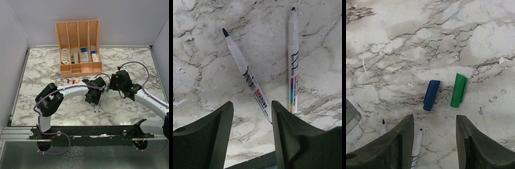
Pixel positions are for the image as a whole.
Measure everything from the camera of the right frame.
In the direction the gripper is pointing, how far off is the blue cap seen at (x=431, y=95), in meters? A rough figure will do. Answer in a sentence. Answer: Along the gripper's pointing direction, the blue cap seen at (x=431, y=95) lies ahead of the fingertips by 0.08 m.
